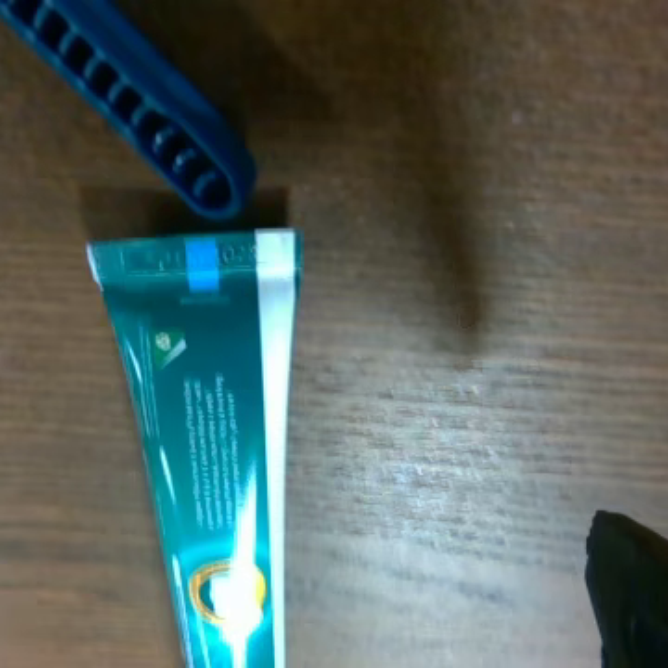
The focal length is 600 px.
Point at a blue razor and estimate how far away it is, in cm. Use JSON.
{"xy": [78, 30], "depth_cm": 8.3}
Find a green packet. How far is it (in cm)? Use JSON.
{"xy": [197, 290], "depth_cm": 10.2}
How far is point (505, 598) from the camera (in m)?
0.145
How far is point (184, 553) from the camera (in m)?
0.115
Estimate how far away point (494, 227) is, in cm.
10.8
